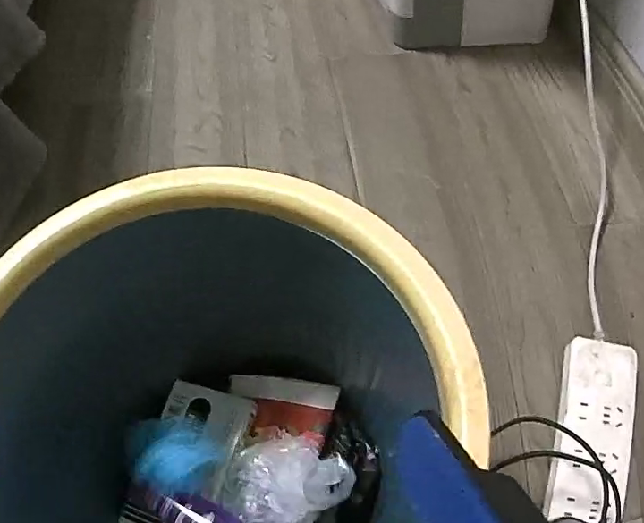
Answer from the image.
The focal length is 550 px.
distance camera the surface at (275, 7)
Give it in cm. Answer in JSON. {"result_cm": 76.2}
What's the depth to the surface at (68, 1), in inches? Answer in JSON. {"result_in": 32.7}
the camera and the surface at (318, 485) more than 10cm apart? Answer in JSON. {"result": true}
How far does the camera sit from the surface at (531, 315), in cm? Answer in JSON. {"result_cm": 50.7}
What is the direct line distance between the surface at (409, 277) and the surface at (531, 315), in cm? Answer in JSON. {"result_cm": 32.2}
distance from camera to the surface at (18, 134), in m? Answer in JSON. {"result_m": 0.511}
